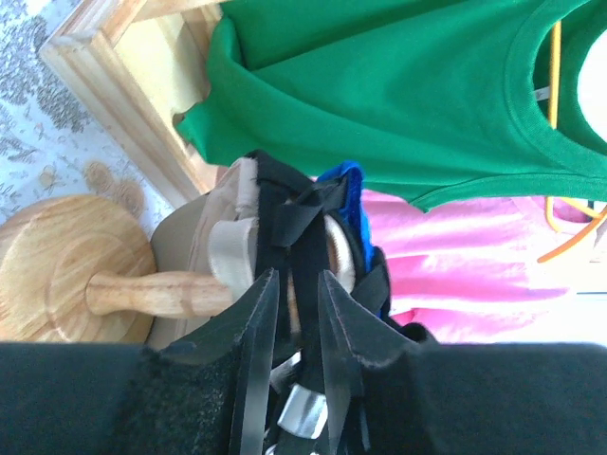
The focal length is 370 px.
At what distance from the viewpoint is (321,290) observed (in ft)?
0.43

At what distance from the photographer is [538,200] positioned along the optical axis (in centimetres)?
46.1

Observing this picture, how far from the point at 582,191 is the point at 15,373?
0.44 meters

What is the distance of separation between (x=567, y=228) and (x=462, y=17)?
0.30 meters

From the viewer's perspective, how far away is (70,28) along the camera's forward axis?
27.9cm

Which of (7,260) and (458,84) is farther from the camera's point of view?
(458,84)

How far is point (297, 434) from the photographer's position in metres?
0.18

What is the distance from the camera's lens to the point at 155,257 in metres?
0.36

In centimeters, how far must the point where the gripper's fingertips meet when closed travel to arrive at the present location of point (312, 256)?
2.6

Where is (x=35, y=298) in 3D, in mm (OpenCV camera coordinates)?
(-178, 43, 239)

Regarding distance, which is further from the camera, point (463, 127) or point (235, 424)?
point (463, 127)

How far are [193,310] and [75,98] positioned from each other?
0.21m

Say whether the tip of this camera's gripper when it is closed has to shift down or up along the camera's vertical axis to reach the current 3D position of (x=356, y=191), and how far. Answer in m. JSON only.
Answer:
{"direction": "up", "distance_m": 0.044}

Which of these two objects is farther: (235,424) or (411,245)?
(411,245)

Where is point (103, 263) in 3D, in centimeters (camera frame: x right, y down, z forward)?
(-16.0, 2.4, 28.9)

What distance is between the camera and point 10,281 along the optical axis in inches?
8.93

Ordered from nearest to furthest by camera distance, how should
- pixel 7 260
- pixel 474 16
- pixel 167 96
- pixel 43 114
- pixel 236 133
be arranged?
1. pixel 7 260
2. pixel 43 114
3. pixel 474 16
4. pixel 167 96
5. pixel 236 133

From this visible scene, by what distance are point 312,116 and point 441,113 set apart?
5.33 inches

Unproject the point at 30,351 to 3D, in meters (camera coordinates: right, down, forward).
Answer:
(-0.025, 0.011, 0.034)

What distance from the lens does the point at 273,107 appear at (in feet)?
1.37

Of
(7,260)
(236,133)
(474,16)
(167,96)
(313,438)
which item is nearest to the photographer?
(313,438)

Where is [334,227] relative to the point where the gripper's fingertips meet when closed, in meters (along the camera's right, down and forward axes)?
(0.020, -0.021, 0.056)

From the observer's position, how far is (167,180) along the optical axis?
38.2 centimetres

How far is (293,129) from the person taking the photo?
424 millimetres

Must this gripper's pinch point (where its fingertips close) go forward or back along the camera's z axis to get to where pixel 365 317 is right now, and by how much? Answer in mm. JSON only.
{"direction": "back", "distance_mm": 54}

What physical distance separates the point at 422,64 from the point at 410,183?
12.1 centimetres

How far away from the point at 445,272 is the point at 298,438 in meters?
0.38
